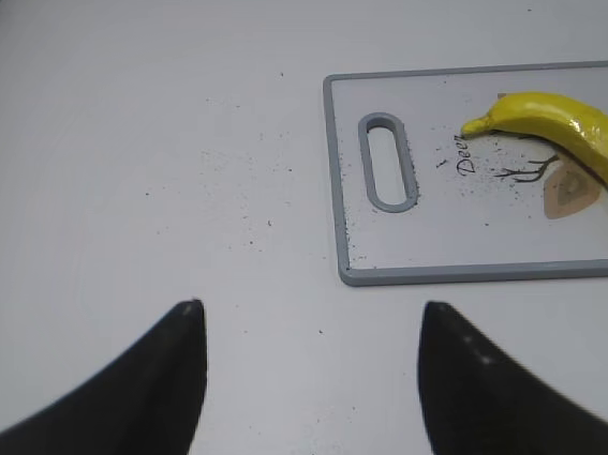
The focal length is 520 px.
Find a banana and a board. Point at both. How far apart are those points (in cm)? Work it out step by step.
Banana: pixel (571, 123), depth ≈ 41.3 cm
Board: pixel (497, 206), depth ≈ 40.3 cm
Difference in the image plane ≈ 8.9 cm
Depth difference = 41.3 − 40.3 = 1.0 cm
Distance = √(difference in the image plane² + depth difference²) = √(8.9² + 1.0²) = 9.0 cm
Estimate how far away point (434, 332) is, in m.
0.120
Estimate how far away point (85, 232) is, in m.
0.408
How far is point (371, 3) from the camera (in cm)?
58.6
